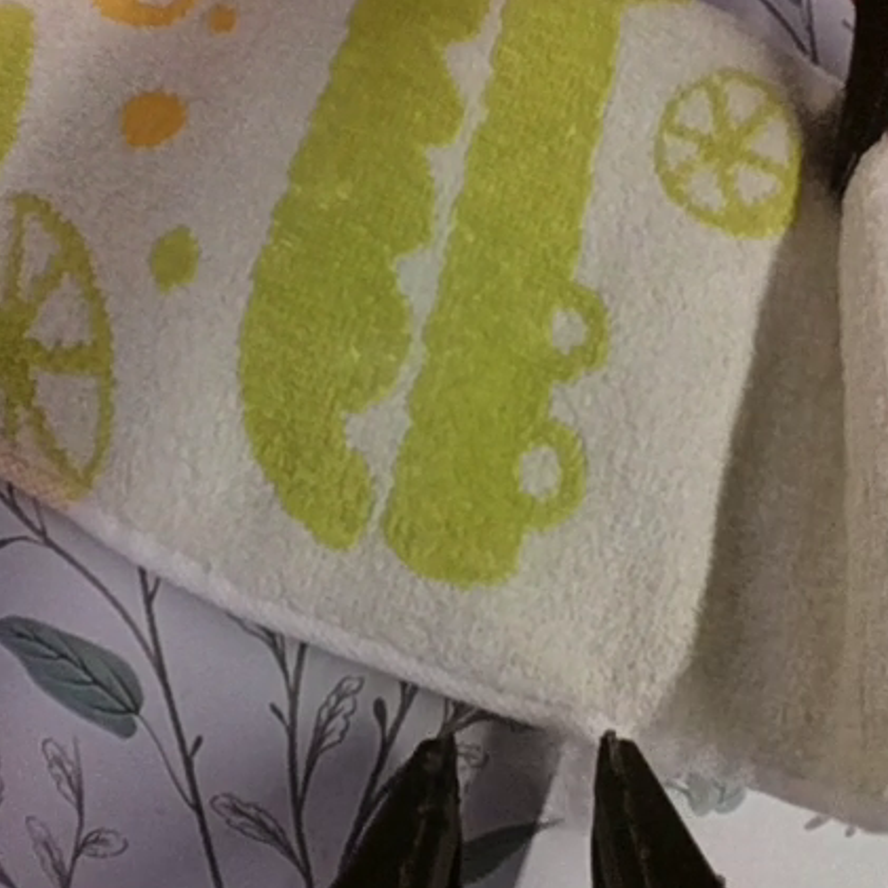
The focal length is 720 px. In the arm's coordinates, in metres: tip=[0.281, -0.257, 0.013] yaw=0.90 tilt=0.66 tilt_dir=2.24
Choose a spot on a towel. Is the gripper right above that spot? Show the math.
Towel: at (393, 264)
Going straight down, the gripper lands at: (516, 744)
Gap right in the image ≈ -0.020 m
Gap up in the image ≈ 0.072 m
Image right, in the arm's axes = (cos(yaw), sin(yaw)) = (cos(0.90), sin(0.90)) = (0.622, 0.783)
Image up, in the arm's axes = (-sin(yaw), cos(yaw)) = (-0.783, 0.622)
Move = gap right × image right + gap up × image up = -0.020 × (0.622, 0.783) + 0.072 × (-0.783, 0.622) = (-0.069, 0.029) m
New position = tip + move = (0.281, -0.257) + (-0.069, 0.029) = (0.212, -0.228) m
Distance to move = √((-0.069)² + 0.029²) = 0.075 m
Lined up (within 0.02 m)? 0.075 ≥ 0.02, so no
